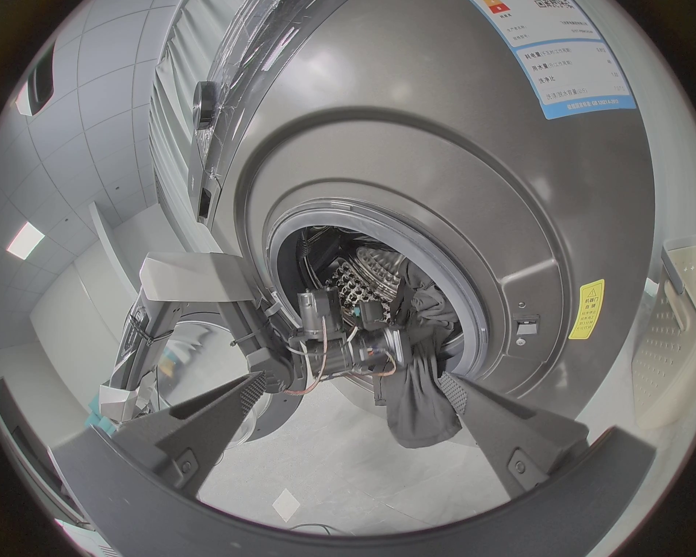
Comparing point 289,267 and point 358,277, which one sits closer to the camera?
point 289,267

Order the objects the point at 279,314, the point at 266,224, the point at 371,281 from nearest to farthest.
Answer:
the point at 266,224 < the point at 279,314 < the point at 371,281

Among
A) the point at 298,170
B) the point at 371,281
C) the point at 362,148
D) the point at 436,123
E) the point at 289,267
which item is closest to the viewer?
the point at 436,123

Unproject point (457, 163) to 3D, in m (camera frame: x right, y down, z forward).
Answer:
(0.061, -0.064, 0.086)

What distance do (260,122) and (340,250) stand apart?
1.561 ft

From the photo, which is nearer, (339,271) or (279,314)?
(279,314)

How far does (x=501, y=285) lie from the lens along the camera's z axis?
0.12 meters

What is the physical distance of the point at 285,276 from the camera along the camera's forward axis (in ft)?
1.00

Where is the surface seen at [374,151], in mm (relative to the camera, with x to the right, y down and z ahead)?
(17, -83, 109)

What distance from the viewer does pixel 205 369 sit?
0.32 meters

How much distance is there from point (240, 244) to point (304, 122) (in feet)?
0.84

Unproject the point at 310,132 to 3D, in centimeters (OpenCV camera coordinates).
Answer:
(-2.8, -11.0, 11.9)

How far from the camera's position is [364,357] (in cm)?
24.1

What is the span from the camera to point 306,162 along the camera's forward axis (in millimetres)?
143

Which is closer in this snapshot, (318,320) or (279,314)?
(318,320)

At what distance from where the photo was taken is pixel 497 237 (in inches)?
3.88

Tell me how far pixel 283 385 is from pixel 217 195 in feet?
0.99

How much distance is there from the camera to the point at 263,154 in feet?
0.51

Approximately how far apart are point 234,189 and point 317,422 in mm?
813

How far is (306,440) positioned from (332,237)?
2.473 feet

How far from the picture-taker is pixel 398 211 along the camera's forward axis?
5.14 inches

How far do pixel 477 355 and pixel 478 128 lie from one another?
0.623ft

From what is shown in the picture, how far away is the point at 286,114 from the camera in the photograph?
114 mm
